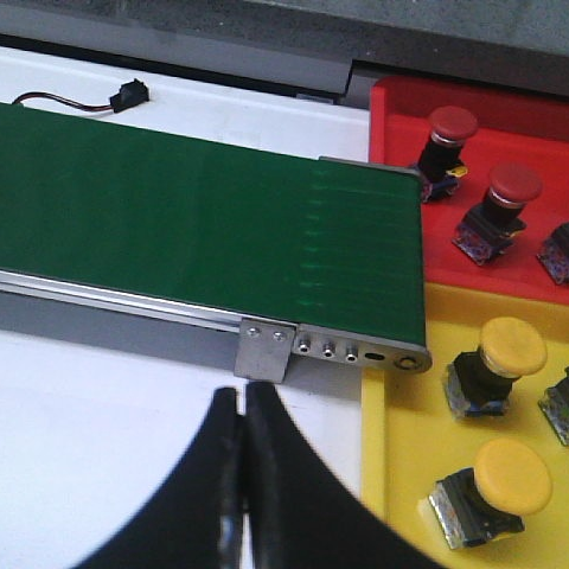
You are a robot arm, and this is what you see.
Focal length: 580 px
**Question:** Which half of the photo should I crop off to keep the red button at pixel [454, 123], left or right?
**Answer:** left

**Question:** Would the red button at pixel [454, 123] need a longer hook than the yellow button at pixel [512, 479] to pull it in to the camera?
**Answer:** yes

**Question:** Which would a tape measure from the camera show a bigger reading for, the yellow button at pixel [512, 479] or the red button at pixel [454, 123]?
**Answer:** the red button

